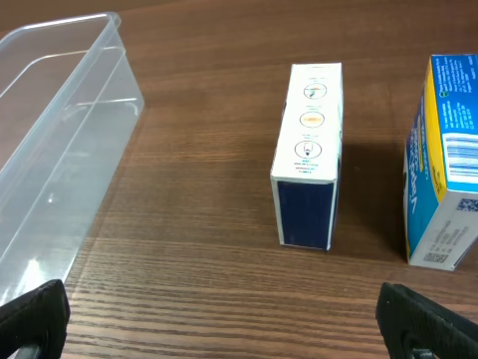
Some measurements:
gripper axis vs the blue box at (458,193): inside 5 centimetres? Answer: No
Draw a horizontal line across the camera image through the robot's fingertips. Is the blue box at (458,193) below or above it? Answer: Above
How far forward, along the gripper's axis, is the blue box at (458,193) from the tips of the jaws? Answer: ~5.9 centimetres
